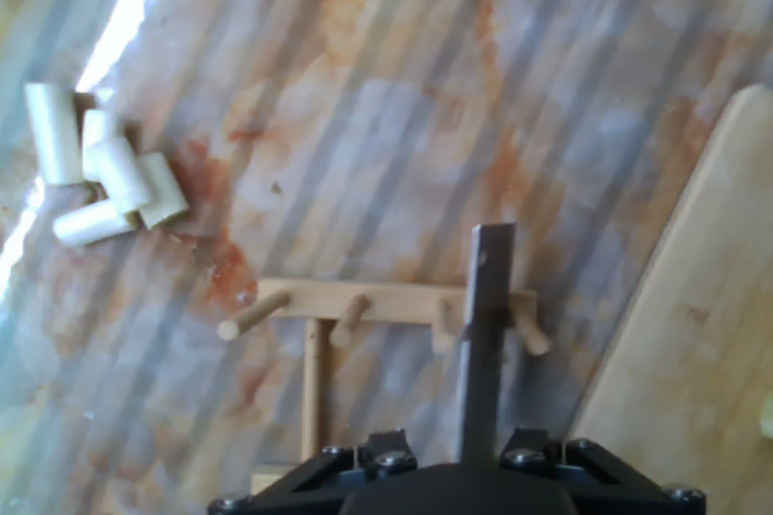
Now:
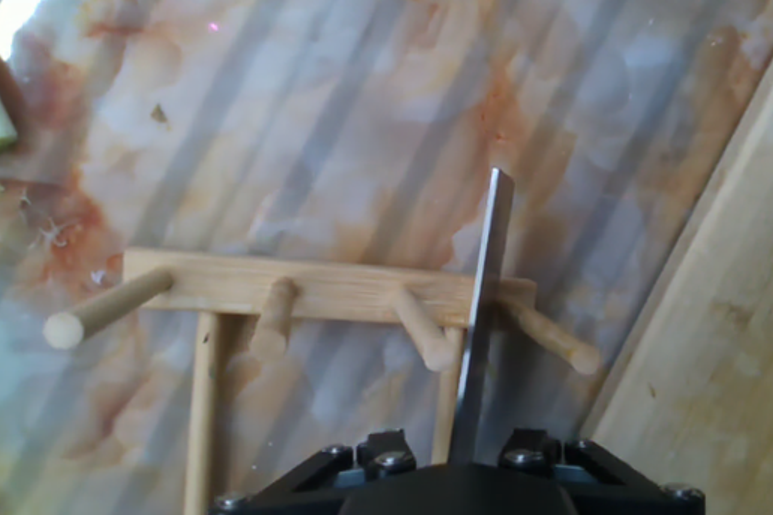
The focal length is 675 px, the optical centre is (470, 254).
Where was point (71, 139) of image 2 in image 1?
[223, 209]
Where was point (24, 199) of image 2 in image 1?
[194, 248]
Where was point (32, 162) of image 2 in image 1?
[198, 224]
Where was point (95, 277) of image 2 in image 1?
[239, 297]
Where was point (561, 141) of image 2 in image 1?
[554, 189]
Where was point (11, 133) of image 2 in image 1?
[186, 206]
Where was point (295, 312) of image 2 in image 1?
[366, 318]
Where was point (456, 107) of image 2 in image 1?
[475, 170]
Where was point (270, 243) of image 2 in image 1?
[351, 270]
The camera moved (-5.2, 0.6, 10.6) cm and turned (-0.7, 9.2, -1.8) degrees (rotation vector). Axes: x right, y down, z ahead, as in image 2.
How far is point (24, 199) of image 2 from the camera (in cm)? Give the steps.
In image 1: (194, 248)
Lens distortion: small
Corrected for the turn = (194, 248) rotated by (0.7, -9.2, 1.8) degrees = (58, 228)
Shift in x = 58 - 24 = 34 px
Pixels from centre = 58 - 470 = -412 px
Depth = (focal length * move right - pixels from centre * move ahead) / shift = (675 * (-5.2) - (-412) * 10.6) / 34 = (-3510 - (-4367.2)) / 34 = 857.2 / 34 = 25.2 cm
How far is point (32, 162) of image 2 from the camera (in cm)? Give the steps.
In image 1: (198, 224)
Lens distortion: small
Corrected for the turn = (198, 224) rotated by (0.7, -9.2, 1.8) degrees = (63, 202)
Shift in y = 202 - 162 = 40 px
Pixels from centre = 202 - 254 = -52 px
Depth = (focal length * move down - pixels from centre * move ahead) / shift = (675 * 0.6 - (-52) * 10.6) / 40 = (405 - (-551.2)) / 40 = 956.2 / 40 = 23.9 cm
